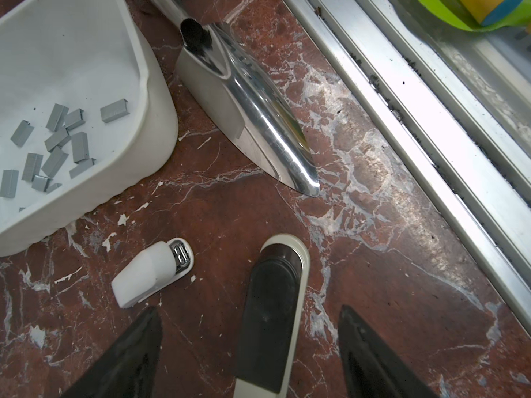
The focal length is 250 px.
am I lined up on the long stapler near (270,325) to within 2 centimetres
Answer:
No.
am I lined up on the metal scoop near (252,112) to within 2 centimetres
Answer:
No.
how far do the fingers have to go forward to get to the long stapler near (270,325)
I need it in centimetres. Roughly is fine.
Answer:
2 centimetres.
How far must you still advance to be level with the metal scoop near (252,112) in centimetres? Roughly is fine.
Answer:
14 centimetres.
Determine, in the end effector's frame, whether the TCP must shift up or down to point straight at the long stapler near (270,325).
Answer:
Down.
